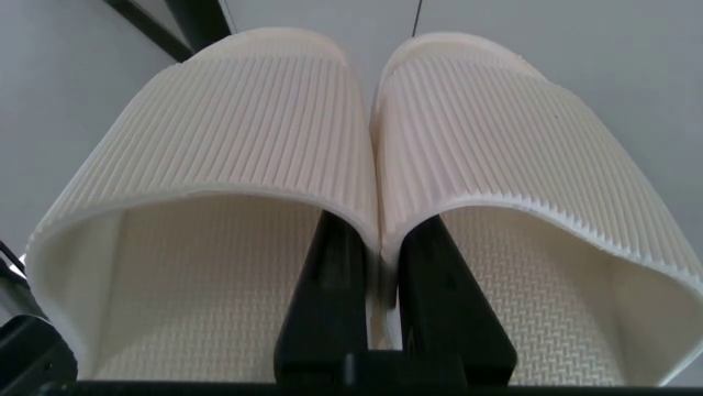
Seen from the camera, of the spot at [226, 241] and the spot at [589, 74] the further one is the spot at [589, 74].
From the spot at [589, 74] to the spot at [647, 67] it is 5.2 cm.
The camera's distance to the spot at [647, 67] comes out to 37.5 cm.
